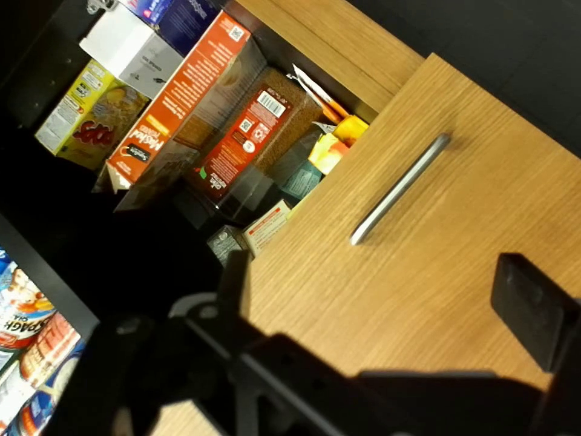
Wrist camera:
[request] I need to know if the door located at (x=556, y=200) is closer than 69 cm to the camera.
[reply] Yes
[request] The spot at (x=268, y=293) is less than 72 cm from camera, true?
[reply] Yes
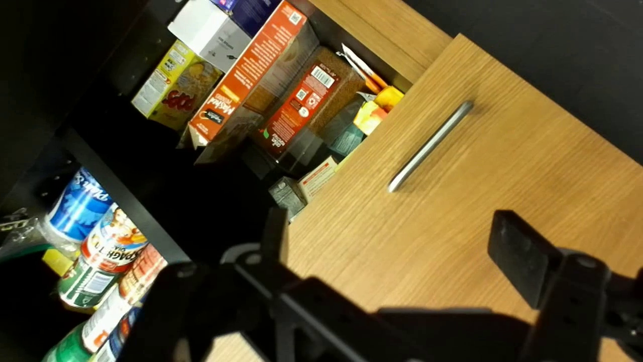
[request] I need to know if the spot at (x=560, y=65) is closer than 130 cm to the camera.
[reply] Yes
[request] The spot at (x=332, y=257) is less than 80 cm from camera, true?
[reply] Yes
